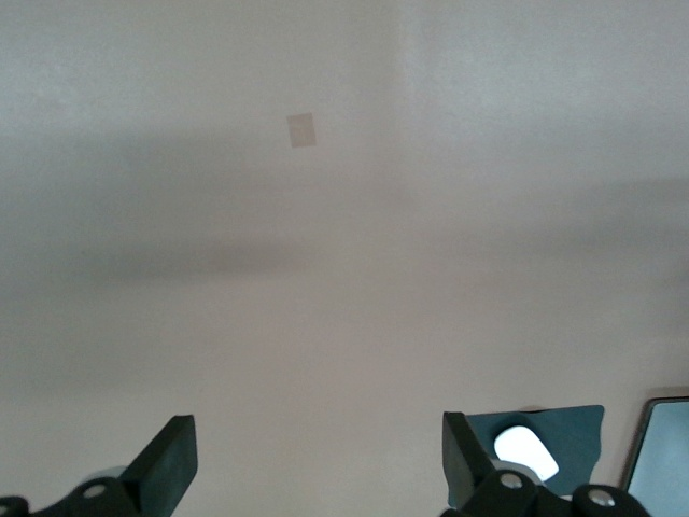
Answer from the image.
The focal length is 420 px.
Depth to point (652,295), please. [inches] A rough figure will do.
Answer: Approximately 19 in.
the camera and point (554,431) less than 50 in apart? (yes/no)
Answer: Yes
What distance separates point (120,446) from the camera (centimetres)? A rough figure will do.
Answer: Looks like 51 cm.
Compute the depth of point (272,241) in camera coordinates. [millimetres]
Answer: Roughly 430 mm.
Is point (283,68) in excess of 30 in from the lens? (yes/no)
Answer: No
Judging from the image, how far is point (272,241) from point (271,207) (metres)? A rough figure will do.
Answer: Looks like 0.04 m.
